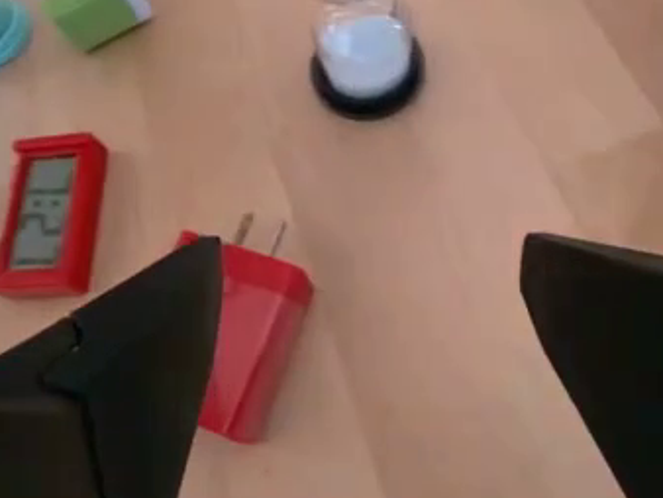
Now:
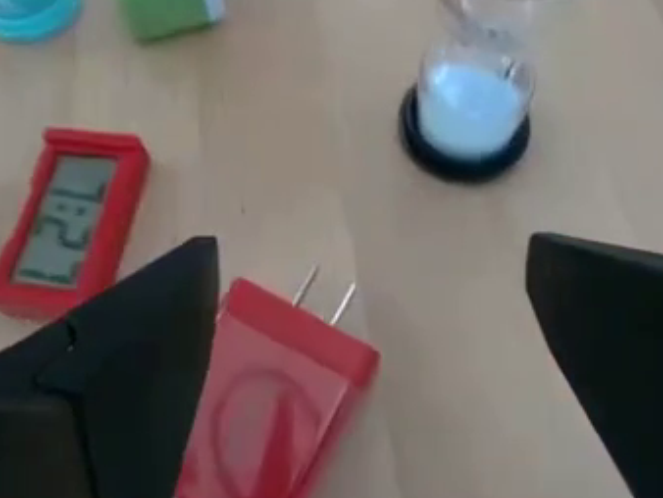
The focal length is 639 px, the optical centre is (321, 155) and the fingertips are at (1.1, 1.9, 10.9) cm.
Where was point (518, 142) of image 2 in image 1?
[416, 71]
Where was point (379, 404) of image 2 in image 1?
[322, 317]
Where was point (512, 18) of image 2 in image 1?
out of view
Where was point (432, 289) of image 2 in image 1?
[356, 211]
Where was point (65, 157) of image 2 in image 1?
[35, 162]
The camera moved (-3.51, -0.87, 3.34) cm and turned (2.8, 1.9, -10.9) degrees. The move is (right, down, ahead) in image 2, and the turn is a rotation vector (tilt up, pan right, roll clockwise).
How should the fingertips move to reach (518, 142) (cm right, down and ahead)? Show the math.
Match in image 1: (416, 71)
Lens distortion: small
Corrected for the turn = (416, 71) rotated by (-2.8, -1.9, 10.9) degrees = (405, 120)
Disparity in x = 405 - 518 = -113 px
Pixels from centre = 405 - 321 = 84 px
Depth = (focal length × move right - pixels from centre × move ahead) / disparity = (639 × (-3.51) - 84 × 3.34) / (-113) = (-2242.89 - 280.56) / (-113) = -2523.45 / (-113) = 22.3 cm
Right of the camera = (x - centre x) × depth / focal length = (518 - 321) × 22.3 / 639 = 6.9 cm
Down from the camera = (y - centre y) × depth / focal length = (142 - 155) × 22.3 / 639 = -0.5 cm
From the fingertips = (right, down, depth) - fingertips = (6.9, -0.5, 22.3) - (1.1, 1.9, 10.9) = (5.8, -2.4, 11.4) cm
Between the fingers? no
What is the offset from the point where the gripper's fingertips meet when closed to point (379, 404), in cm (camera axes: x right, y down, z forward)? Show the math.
Match in image 1: (322, 317)
Lens distortion: small
Corrected for the turn = (322, 317) rotated by (-2.8, -1.9, 10.9) degrees = (267, 346)
Disparity in x = 267 - 379 = -112 px
Pixels from centre = 267 - 321 = -54 px
Depth = (focal length × move right - pixels from centre × move ahead) / disparity = (639 × (-3.51) - (-54) × 3.34) / (-112) = (-2242.89 - (-180.36)) / (-112) = -2062.53 / (-112) = 18.4 cm
Right of the camera = (x - centre x) × depth / focal length = (379 - 321) × 18.4 / 639 = 1.7 cm
Down from the camera = (y - centre y) × depth / focal length = (404 - 155) × 18.4 / 639 = 7.2 cm
From the fingertips = (right, down, depth) - fingertips = (1.7, 7.2, 18.4) - (1.1, 1.9, 10.9) = (0.6, 5.3, 7.5) cm
Between the fingers? no
